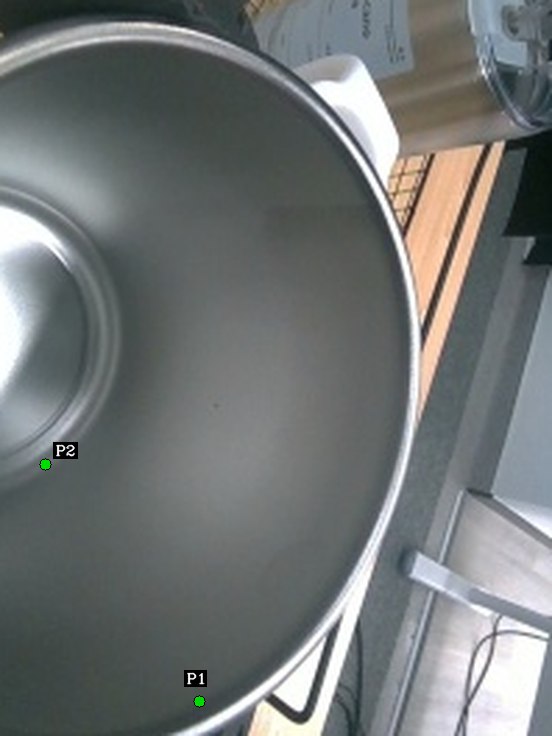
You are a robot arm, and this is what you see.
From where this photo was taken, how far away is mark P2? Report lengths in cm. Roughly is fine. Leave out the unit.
11
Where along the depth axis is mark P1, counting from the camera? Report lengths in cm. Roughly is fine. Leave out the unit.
8
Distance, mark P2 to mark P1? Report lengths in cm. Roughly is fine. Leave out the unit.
5
